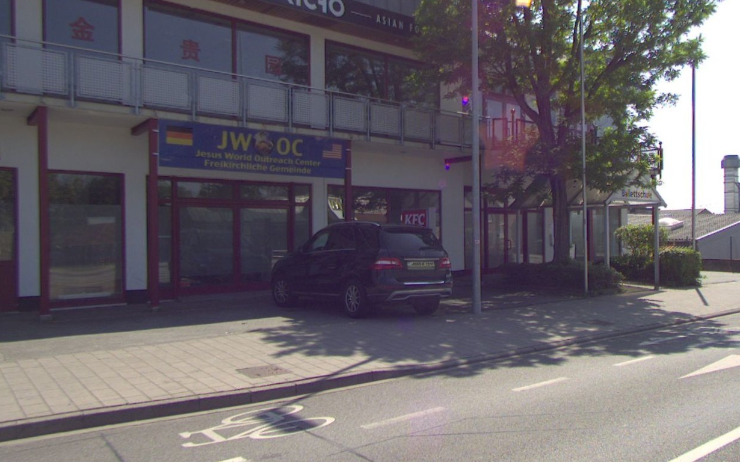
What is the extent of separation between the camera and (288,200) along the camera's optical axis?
16.3 m

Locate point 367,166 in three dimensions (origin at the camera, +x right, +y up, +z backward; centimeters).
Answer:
(-4, 185, -1773)

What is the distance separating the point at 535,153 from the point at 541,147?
1.47m

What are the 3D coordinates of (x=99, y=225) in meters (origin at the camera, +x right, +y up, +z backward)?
(-5.93, 0.11, -13.78)

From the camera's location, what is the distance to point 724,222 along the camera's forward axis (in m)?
31.2

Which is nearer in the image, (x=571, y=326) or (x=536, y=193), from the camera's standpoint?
(x=571, y=326)

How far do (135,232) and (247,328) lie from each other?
18.0ft

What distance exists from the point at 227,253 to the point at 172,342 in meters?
6.66

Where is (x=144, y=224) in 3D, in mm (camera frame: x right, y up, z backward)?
(-5120, 147, -14207)

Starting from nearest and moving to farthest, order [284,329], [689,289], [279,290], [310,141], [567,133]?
[284,329], [279,290], [310,141], [689,289], [567,133]

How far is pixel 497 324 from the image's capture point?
1051 cm

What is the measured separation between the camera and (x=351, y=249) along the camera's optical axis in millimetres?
11288

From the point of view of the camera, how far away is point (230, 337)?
9.04 meters

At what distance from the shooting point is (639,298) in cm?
1417

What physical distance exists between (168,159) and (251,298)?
3824 millimetres

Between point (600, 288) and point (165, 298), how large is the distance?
10845 millimetres

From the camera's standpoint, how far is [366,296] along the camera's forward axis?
1080cm

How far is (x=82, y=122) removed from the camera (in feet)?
44.0

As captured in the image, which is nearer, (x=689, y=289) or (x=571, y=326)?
(x=571, y=326)

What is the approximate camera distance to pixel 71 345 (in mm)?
8806

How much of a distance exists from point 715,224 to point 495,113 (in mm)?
17813

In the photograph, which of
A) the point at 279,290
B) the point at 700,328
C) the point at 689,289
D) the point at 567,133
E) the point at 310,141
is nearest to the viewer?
the point at 700,328

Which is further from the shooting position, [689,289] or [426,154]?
[426,154]
